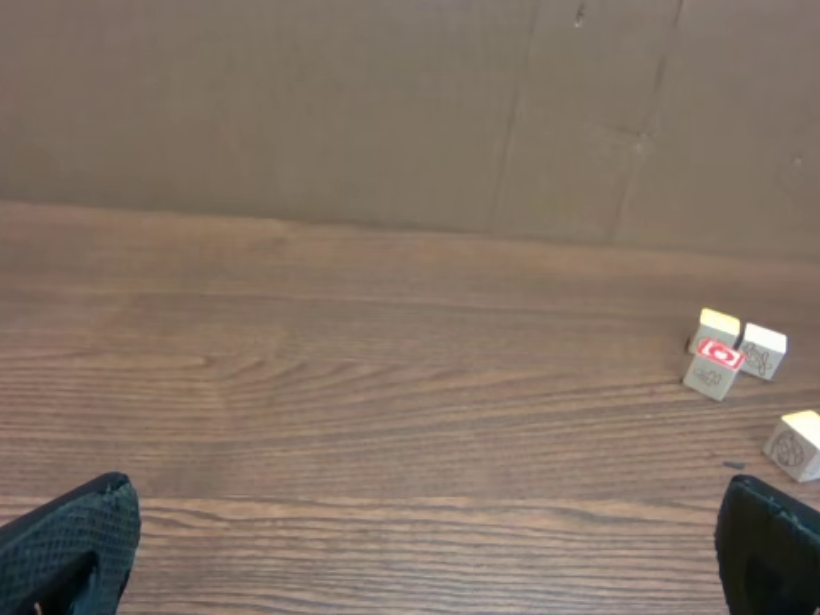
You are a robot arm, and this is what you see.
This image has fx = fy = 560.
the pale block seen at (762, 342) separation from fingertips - 44cm
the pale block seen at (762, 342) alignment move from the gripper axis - right: 27cm; down: 14cm
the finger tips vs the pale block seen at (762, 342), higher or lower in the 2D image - lower
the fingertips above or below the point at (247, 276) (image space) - below
